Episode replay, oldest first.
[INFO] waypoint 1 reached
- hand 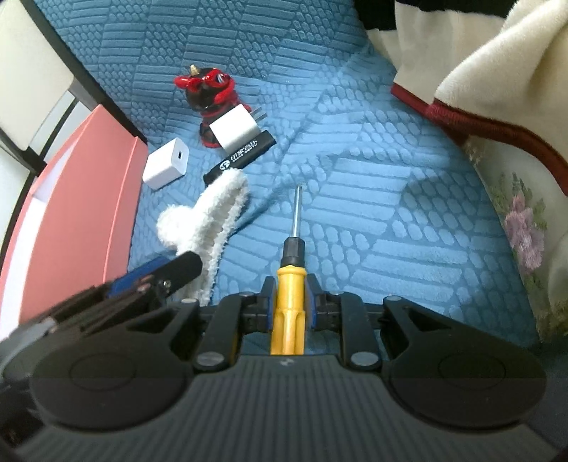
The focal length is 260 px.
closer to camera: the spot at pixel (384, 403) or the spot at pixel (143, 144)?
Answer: spot at pixel (384, 403)
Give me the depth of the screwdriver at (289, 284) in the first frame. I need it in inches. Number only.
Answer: 5.1
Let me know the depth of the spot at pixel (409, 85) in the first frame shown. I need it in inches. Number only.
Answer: 7.4
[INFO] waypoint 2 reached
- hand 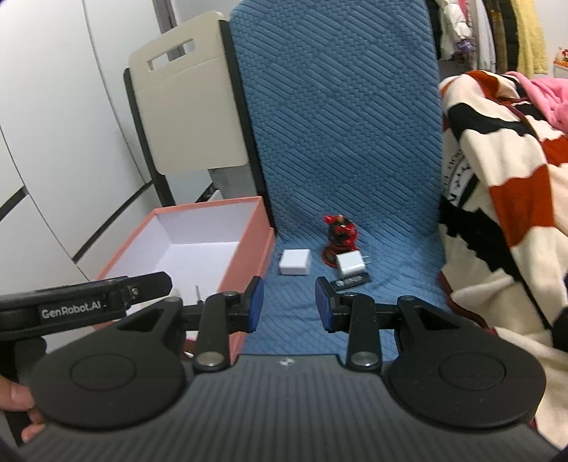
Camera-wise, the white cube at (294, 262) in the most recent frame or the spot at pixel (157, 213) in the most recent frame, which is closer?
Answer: white cube at (294, 262) in the most recent frame
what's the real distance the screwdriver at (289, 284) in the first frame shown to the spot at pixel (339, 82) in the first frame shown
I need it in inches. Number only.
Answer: 8.6
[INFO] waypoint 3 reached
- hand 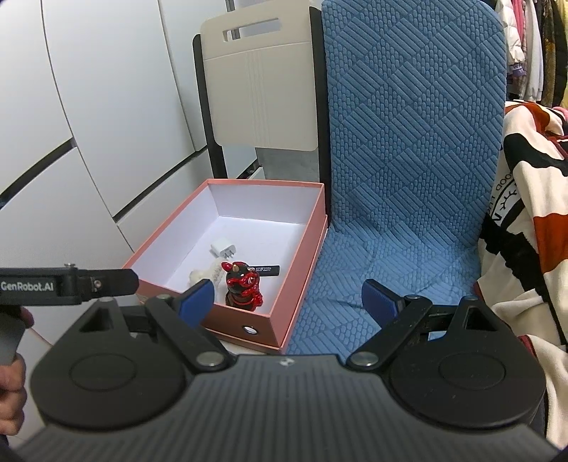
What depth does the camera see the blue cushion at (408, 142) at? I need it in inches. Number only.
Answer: 17.7
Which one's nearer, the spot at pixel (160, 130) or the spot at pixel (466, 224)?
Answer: spot at pixel (466, 224)
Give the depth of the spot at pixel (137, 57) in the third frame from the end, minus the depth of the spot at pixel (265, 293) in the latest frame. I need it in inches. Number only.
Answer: -9.3
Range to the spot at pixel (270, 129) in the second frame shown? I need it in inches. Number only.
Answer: 18.5
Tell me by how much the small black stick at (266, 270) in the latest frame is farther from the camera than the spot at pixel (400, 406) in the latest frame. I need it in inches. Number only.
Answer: 19.0
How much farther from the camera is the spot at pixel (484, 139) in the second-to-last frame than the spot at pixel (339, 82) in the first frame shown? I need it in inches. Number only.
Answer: 2.4
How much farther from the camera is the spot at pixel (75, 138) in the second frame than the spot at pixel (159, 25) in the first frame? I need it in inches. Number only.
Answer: 10.9
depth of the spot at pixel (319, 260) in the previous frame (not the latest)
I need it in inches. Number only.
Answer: 20.5
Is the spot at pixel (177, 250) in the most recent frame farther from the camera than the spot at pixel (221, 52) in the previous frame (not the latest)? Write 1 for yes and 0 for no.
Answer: 1
